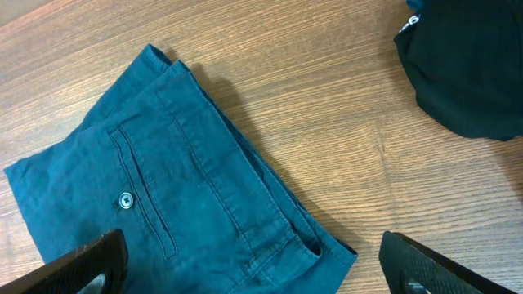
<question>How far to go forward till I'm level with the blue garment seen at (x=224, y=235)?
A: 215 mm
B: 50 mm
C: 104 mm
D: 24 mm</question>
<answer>C</answer>
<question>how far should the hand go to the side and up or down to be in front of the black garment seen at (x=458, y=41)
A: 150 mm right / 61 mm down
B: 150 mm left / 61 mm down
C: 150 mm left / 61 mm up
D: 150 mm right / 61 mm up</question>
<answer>D</answer>
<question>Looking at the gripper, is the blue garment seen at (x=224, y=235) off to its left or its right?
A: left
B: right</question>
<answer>A</answer>
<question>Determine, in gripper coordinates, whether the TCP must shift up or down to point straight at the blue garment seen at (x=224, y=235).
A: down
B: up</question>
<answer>A</answer>
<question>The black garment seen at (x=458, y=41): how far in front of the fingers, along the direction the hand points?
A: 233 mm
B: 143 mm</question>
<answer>B</answer>
